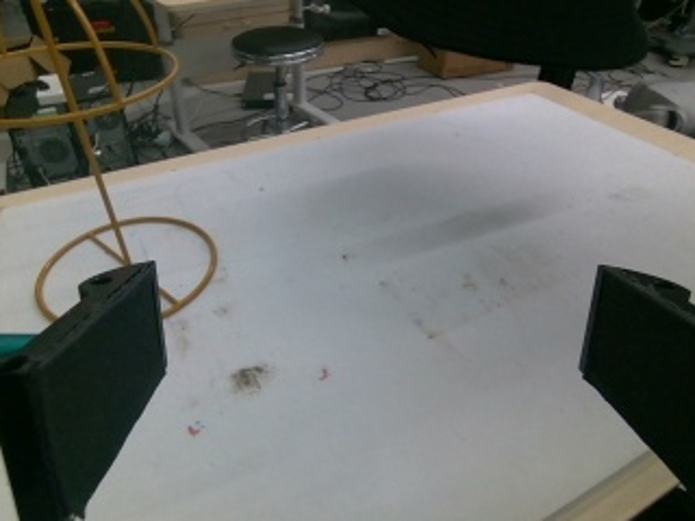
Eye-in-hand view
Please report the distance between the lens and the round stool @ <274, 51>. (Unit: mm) The camera sees the round stool @ <274, 51> at a depth of 1530 millimetres.
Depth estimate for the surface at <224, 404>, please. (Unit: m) The range from the camera to the surface at <224, 404> is 0.326 metres.
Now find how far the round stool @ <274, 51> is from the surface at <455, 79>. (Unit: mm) The round stool @ <274, 51> lies at a distance from the surface at <455, 79> of about 1526 millimetres.
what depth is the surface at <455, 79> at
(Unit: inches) Measured from the camera, the surface at <455, 79> is 107.9 inches away.
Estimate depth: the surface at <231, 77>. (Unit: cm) The surface at <231, 77> appears at a camera distance of 256.3 centimetres.
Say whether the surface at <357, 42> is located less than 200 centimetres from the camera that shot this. nope
